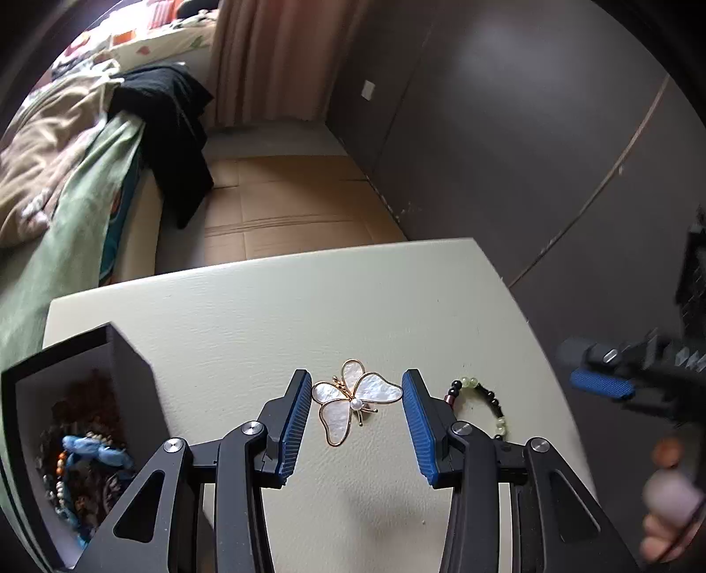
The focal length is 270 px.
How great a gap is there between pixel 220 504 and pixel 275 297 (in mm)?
155

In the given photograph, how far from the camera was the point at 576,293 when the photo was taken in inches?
17.10

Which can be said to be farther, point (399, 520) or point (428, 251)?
point (428, 251)

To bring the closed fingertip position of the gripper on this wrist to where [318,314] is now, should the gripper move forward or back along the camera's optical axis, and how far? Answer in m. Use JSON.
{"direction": "forward", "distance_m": 0.058}

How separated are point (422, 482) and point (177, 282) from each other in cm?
21.9

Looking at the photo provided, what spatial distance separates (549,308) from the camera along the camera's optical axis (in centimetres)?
50.7

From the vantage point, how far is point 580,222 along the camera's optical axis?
39.4cm

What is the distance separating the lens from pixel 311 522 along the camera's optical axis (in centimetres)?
11.5

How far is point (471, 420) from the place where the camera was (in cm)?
17.4

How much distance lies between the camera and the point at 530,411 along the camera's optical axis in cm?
18.7

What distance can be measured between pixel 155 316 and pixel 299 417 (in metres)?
0.138

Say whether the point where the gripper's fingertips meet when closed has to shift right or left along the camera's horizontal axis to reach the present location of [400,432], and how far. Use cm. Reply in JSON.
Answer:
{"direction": "right", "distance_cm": 2.9}

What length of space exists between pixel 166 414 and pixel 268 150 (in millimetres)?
1279

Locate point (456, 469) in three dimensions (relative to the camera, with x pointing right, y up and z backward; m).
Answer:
(0.028, -0.045, -0.061)

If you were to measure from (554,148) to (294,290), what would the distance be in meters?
0.610

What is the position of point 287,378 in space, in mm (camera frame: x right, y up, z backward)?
(-41, -44, -159)

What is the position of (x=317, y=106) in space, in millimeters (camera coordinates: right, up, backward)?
(-211, 1120, -1210)

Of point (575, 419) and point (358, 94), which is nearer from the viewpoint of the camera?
point (575, 419)

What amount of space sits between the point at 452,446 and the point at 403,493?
0.322 ft

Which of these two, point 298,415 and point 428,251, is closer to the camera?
point 298,415

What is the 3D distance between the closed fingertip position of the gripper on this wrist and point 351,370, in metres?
0.043

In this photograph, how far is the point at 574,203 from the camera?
39.4 centimetres

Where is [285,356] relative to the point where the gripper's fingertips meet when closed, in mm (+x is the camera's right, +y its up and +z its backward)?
(-44, 3, -35)

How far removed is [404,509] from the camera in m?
0.130

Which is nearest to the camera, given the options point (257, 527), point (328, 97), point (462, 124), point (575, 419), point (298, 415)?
point (257, 527)

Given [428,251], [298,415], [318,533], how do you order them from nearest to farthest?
[298,415] < [318,533] < [428,251]

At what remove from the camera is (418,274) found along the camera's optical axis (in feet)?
0.766
